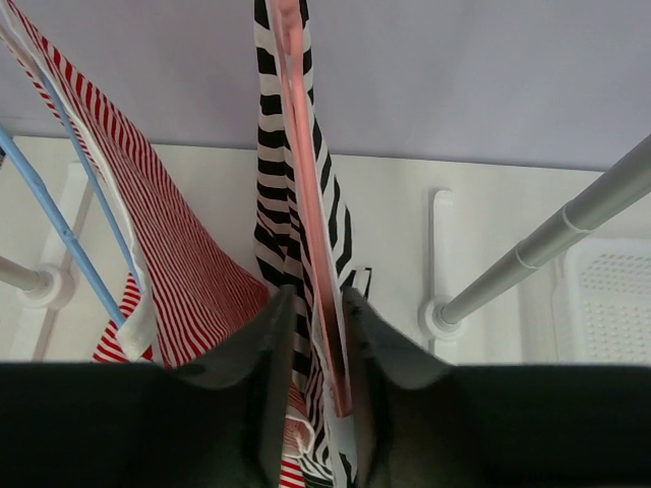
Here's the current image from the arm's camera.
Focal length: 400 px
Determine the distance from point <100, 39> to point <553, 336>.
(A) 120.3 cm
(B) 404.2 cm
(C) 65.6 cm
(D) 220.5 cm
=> (C)
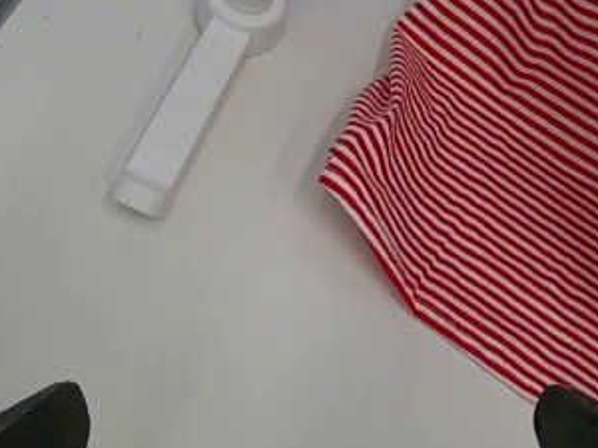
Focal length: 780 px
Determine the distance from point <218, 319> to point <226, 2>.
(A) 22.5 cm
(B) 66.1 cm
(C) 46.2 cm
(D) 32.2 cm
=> (A)
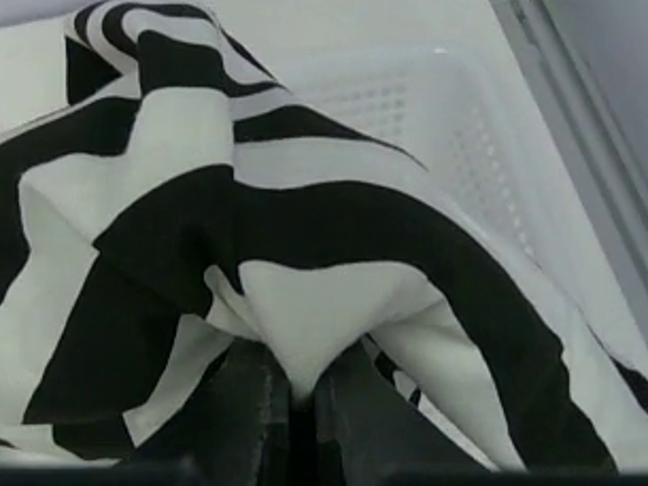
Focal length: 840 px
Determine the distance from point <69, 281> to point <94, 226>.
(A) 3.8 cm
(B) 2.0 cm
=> (B)
